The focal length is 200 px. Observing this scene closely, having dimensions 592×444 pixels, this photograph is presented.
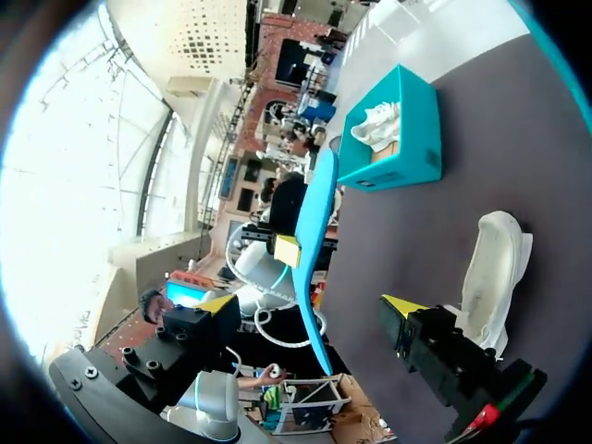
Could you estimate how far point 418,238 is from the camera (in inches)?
16.81

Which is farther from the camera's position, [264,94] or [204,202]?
[204,202]

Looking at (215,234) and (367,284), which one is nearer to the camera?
(367,284)

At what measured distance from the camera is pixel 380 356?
1.428 feet

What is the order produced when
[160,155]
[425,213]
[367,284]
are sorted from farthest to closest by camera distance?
1. [160,155]
2. [367,284]
3. [425,213]

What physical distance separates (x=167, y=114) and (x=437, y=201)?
921.8 centimetres

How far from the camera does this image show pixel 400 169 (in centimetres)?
40.2

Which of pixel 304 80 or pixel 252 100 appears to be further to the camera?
pixel 252 100

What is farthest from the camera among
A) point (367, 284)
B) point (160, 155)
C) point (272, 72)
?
point (160, 155)

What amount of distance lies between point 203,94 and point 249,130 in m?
2.594

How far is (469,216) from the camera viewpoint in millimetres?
288

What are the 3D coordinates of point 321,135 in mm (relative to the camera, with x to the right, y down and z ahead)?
(297, -2345, 4579)

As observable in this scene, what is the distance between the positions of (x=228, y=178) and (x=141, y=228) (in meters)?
4.161

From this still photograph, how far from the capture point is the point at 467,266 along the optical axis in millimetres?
274

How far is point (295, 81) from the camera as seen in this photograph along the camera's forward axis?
5604 mm

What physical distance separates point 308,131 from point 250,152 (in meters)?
2.928

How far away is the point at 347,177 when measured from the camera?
1.929 ft

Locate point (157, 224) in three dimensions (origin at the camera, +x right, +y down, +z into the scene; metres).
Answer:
(-6.253, -0.126, 6.220)

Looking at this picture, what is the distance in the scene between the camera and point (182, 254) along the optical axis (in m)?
6.454

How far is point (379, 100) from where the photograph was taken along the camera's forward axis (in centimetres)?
51.4

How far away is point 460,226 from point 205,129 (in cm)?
811.9

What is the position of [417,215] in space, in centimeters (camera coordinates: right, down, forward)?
(27.6, -2.9, 44.4)

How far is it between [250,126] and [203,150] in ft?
6.661
